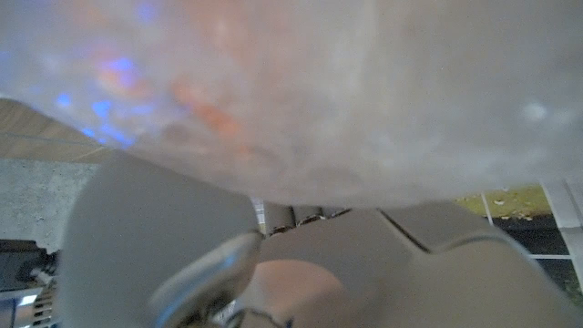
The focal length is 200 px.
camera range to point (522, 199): 35.5 centimeters
